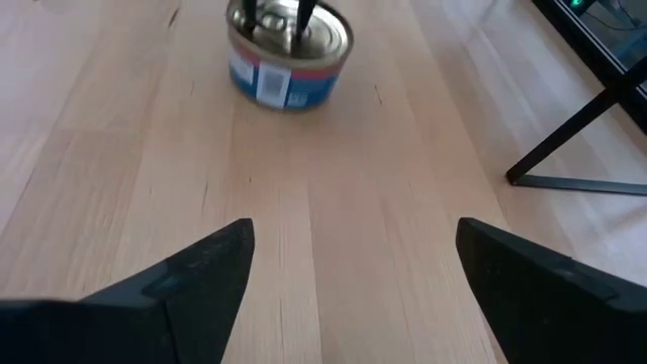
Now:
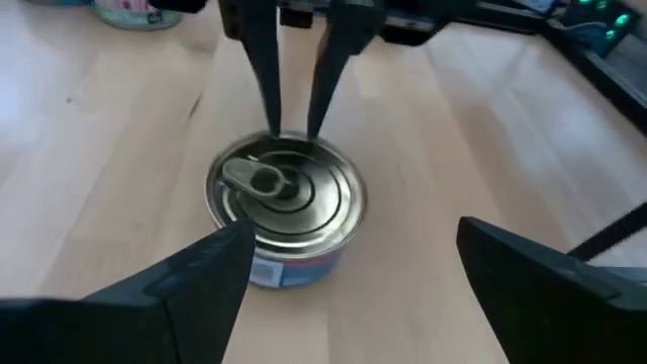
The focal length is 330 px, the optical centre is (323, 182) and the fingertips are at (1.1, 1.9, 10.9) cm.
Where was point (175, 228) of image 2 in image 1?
[164, 122]
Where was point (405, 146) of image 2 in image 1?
[384, 72]
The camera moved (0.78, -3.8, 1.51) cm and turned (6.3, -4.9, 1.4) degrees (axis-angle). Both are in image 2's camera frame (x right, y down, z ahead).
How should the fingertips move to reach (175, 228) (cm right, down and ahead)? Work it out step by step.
Same point in image 1: (164, 122)
Lens distortion: small
With the camera's turn undone = (164, 122) rotated by (-6.3, 4.9, -1.4) degrees = (198, 164)
Parallax in y = 164 - 228 = -64 px
Pixels from centre = 164 - 182 = -18 px
Depth = (focal length × move down - pixels from centre × move ahead) / parallax = (330 × (-3.8) - (-18) × 1.51) / (-64) = (-1254 - (-27.18)) / (-64) = -1226.82 / (-64) = 19.2 cm
Right of the camera = (x - centre x) × depth / focal length = (175 - 323) × 19.2 / 330 = -8.6 cm
Down from the camera = (y - centre y) × depth / focal length = (228 - 182) × 19.2 / 330 = 2.7 cm
Offset = (right, down, depth) - fingertips = (-8.6, 2.7, 19.2) - (1.1, 1.9, 10.9) = (-9.7, 0.8, 8.3) cm
Is that point where the fingertips would close? no
